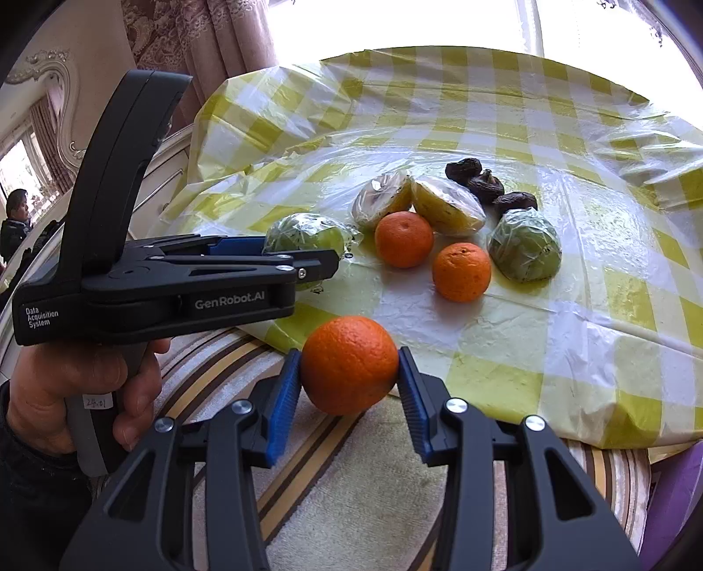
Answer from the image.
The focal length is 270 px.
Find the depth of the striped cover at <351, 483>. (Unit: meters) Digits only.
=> 0.102
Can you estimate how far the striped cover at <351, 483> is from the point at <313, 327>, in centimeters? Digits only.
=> 10.3
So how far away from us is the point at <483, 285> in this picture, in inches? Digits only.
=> 5.9
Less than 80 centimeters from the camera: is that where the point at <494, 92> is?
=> yes
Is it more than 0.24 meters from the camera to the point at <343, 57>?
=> yes
